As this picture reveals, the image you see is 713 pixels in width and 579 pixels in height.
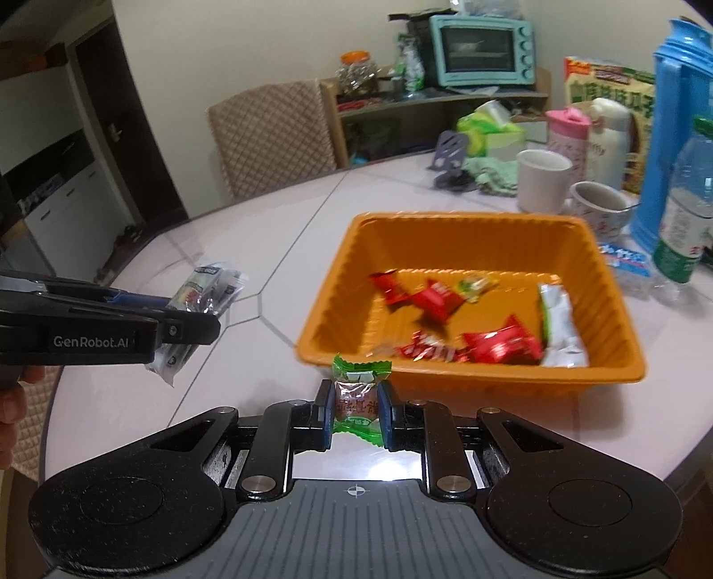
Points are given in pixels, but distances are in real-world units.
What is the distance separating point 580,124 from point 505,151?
187 mm

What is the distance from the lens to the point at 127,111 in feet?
6.739

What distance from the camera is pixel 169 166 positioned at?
125.4 centimetres

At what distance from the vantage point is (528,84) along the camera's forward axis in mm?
1010

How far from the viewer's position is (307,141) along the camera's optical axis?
3.685 feet

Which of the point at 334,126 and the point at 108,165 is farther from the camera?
the point at 108,165

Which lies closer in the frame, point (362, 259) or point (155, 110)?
point (362, 259)

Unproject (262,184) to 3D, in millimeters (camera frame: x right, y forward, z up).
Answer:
(-362, 1191, 475)

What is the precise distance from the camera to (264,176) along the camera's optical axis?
1.173 m

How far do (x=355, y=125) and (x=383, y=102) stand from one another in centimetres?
36.7

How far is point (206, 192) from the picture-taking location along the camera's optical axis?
4.582 feet

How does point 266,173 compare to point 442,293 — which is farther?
point 266,173

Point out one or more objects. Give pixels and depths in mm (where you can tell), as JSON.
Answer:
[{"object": "green wrapper", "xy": [359, 392]}, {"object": "chair", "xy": [272, 134], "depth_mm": 1085}, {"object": "orange tray", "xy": [446, 223], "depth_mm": 354}, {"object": "teal oven", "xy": [481, 49], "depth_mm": 935}, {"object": "small yellow-green sweet", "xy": [477, 282], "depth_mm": 344}]

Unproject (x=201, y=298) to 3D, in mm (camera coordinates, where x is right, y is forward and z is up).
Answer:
(-95, 190, 6)

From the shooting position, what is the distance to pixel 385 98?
3.302ft

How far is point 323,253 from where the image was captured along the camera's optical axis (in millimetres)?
460

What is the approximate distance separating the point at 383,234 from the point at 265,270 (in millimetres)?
182

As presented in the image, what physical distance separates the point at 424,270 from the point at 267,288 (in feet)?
0.662
